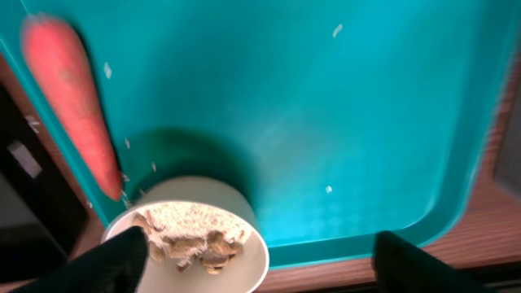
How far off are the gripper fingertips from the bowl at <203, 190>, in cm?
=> Roughly 10.0 centimeters.
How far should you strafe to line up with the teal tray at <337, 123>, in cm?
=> Best guess: 5.7 centimeters to the right.
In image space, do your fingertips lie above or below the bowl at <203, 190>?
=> In the 2D image, the fingertips are below the bowl at <203, 190>.
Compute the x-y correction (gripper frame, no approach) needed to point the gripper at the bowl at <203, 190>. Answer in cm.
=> To line the gripper up with the bowl at <203, 190> in its own frame, it should move 4.0 centimeters to the left and 3.8 centimeters down.
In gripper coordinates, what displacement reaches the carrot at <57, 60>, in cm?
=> Move the gripper 11.2 centimeters to the left, 5.2 centimeters up and 8.0 centimeters forward.
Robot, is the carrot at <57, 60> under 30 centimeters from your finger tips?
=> Yes.
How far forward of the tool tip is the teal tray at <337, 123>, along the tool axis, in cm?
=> 11.4 centimeters forward.
